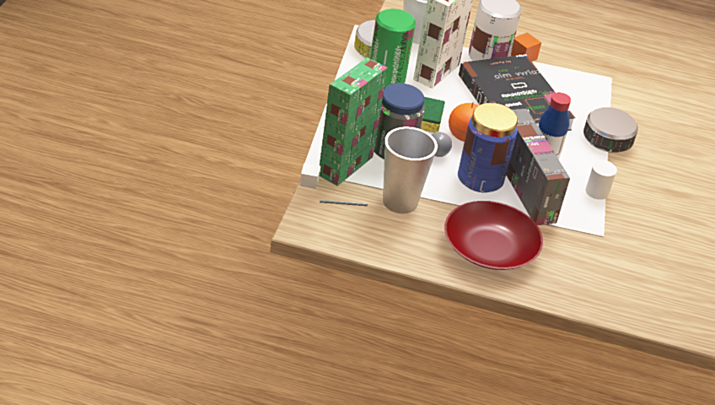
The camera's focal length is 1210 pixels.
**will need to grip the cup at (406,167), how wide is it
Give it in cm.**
about 6cm

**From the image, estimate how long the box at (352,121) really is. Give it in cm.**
about 19cm

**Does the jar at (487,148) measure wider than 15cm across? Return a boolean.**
false

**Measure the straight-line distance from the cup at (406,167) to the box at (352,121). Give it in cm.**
about 11cm

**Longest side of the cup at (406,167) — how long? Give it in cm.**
about 13cm

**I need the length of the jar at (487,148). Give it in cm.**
about 14cm

